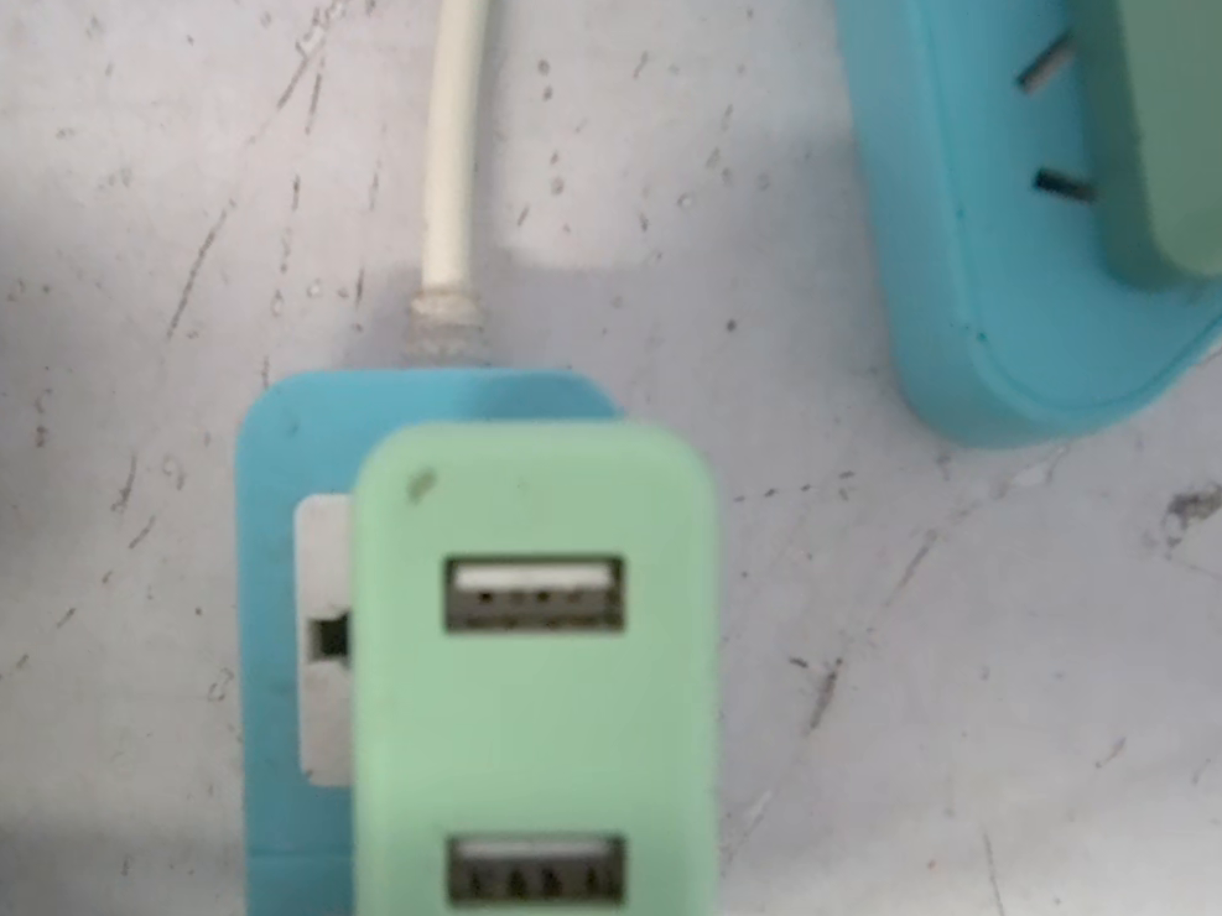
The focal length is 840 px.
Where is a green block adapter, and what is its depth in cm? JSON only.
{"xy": [536, 545], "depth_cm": 5.6}
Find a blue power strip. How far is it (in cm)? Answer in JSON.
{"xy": [1040, 349], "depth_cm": 10.1}
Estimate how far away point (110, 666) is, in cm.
13.5
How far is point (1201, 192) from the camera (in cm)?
7.8
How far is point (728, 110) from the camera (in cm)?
13.0
